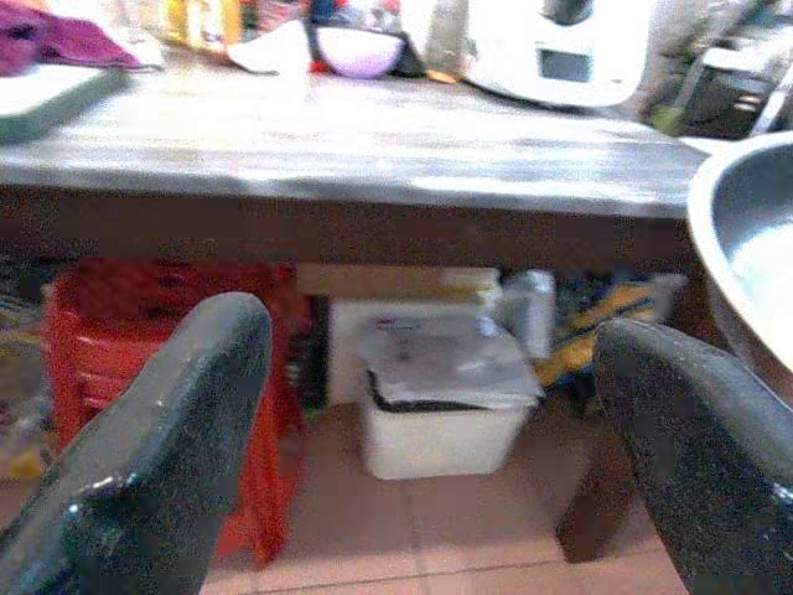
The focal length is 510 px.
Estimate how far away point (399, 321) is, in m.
1.03
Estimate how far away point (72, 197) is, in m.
0.39
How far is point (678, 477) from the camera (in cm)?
7.5
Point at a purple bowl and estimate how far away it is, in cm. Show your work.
Location: (359, 55)
Edge pixels: (320, 49), (398, 59)
Span in pixels = sqrt((398 - 320)^2 + (59 - 49)^2) = 79 px
Real span: about 13.3 cm
Distance = focal length * real span / span in pixels = 510 * 13.3 / 79 = 85.9 cm
